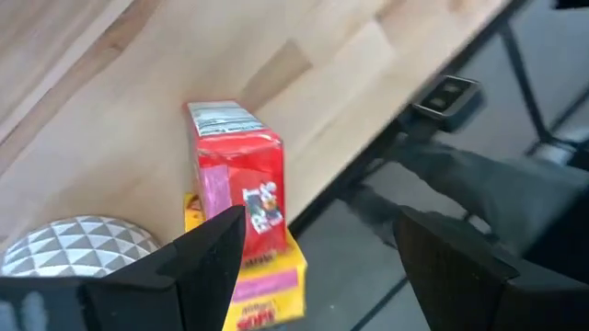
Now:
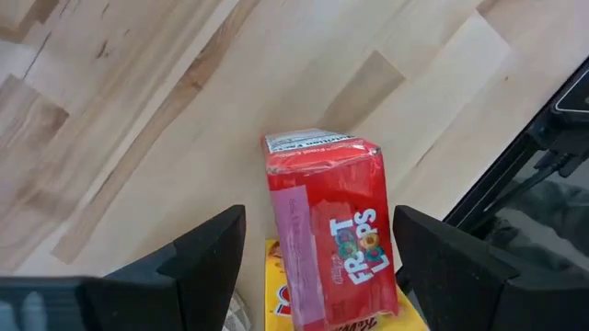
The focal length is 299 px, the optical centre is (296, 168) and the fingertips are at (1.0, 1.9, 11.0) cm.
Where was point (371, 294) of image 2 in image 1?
[268, 239]
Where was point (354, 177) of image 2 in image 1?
[262, 160]
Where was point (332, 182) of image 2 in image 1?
[246, 163]
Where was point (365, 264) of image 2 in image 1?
[266, 219]
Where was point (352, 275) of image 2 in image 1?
[256, 226]
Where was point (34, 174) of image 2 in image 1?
out of view
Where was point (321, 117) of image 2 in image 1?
[238, 89]
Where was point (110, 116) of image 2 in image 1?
[15, 64]
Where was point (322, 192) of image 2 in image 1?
[238, 170]
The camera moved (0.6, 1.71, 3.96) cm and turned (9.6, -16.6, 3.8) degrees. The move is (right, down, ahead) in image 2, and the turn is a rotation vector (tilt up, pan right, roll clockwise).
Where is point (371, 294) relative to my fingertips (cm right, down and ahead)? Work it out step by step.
In image 1: (268, 239)
Lens distortion: small
Without the rotation = (268, 239) rotated by (-9.6, 16.6, -3.8) degrees = (364, 296)
Disparity in x = 364 - 371 = -7 px, too small to triangulate
Estimated depth ~ 11.1 cm
Right of the camera = (x - centre x) * depth / focal length = (371 - 296) * 11.1 / 299 = 2.8 cm
Down from the camera = (y - centre y) * depth / focal length = (294 - 168) * 11.1 / 299 = 4.7 cm
From the fingertips = (right, down, depth) - fingertips = (2.8, 4.7, 11.1) - (1.0, 1.9, 11.0) = (1.8, 2.8, 0.1) cm
Between the fingers? no
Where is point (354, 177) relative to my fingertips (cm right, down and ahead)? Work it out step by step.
In image 1: (262, 160)
Lens distortion: small
Without the rotation = (262, 160) rotated by (-9.6, 16.6, -3.8) degrees = (351, 210)
Disparity in y = 210 - 177 = 33 px
Pixels from centre = 210 - 168 = 42 px
Depth = (focal length * move down - pixels from centre * move ahead) / disparity = (299 * 1.71 - 42 * 3.96) / 33 = (511.29 - 166.32) / 33 = 344.97 / 33 = 10.5 cm
Right of the camera = (x - centre x) * depth / focal length = (354 - 296) * 10.5 / 299 = 2.0 cm
Down from the camera = (y - centre y) * depth / focal length = (177 - 168) * 10.5 / 299 = 0.3 cm
From the fingertips = (right, down, depth) - fingertips = (2.0, 0.3, 10.5) - (1.0, 1.9, 11.0) = (1.0, -1.6, -0.5) cm
Between the fingers? maybe
